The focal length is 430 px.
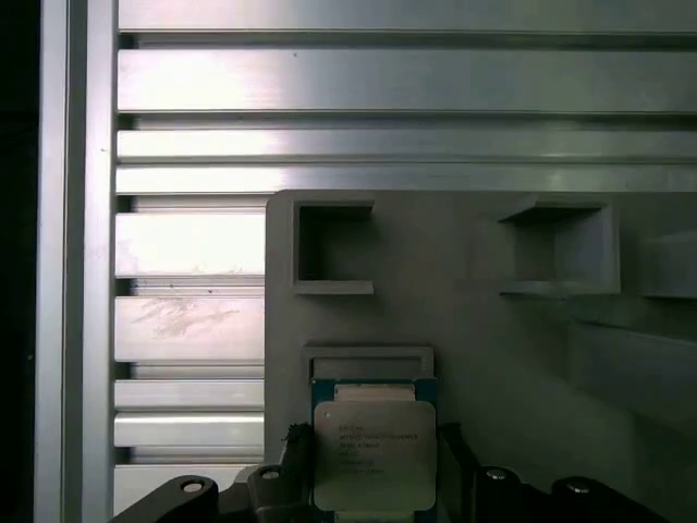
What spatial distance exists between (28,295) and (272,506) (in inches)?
7.12

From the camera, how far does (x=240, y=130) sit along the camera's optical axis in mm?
208

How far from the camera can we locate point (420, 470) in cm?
14.6

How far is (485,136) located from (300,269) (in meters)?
0.116

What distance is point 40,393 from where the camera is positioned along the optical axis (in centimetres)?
20.2

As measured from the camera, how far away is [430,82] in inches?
8.24

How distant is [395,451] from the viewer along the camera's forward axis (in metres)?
0.146

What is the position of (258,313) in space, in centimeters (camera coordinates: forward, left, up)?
(20.6, 4.2, -2.2)

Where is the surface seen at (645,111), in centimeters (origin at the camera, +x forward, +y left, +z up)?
(21.0, -14.7, 7.6)

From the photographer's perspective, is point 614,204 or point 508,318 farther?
point 508,318

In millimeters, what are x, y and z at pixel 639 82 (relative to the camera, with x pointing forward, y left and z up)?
(210, -144, 90)

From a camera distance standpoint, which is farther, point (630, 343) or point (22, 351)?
point (22, 351)

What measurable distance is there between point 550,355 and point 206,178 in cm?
18.3

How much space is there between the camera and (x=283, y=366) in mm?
198

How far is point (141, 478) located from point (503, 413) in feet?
0.568

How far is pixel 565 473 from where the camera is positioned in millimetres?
199

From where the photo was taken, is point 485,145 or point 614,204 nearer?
point 614,204

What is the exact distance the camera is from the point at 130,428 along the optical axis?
0.668 feet

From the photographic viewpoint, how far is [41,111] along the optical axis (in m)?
0.206

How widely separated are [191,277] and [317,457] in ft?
0.349

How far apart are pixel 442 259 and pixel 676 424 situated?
0.104 m
